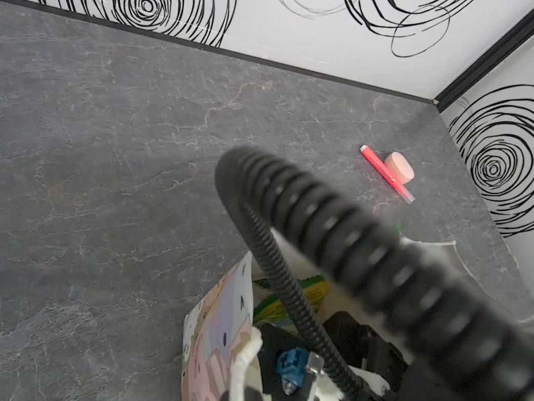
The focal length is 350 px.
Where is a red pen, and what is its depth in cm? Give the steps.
Location: (367, 151)
Edges: (361, 146), (411, 201)
Size in pixels = √((411 - 361)² + (201 - 146)²) = 74 px
Actual size ≈ 13.4 cm
Depth = focal length · actual size / size in pixels = 350 · 13.4 / 74 = 63.4 cm
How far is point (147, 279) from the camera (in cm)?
39.9
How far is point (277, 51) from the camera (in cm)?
70.9
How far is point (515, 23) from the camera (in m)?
0.752
